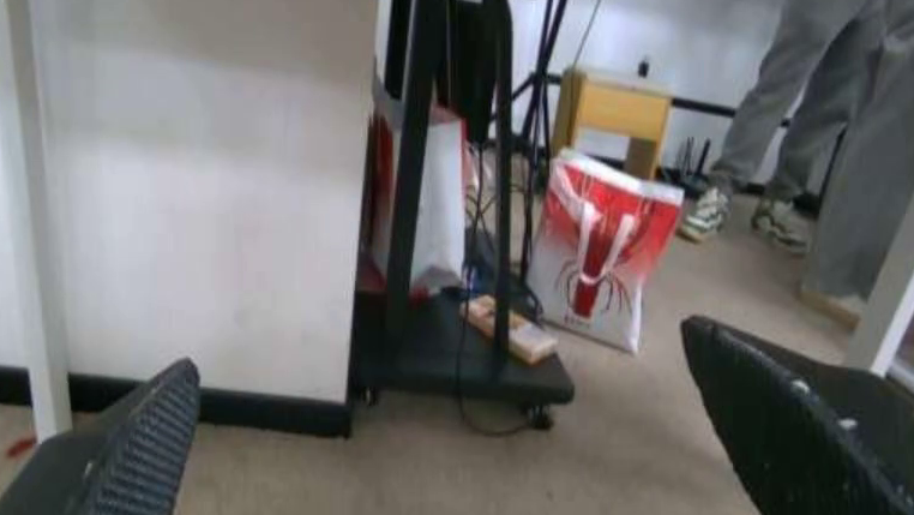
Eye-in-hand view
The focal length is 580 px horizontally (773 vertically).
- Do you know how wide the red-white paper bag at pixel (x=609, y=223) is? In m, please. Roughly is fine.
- 0.3 meters
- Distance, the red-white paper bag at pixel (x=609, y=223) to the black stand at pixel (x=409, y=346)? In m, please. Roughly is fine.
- 0.6 meters
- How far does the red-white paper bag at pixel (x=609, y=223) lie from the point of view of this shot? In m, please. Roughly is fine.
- 1.3 meters
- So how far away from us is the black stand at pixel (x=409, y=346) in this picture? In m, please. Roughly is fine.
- 1.1 meters
